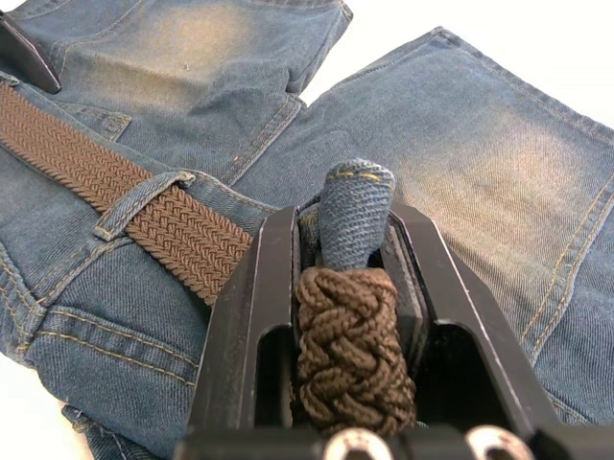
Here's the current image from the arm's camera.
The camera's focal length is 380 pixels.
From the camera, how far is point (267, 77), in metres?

It's 0.210 metres away.

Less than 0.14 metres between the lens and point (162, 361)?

Yes

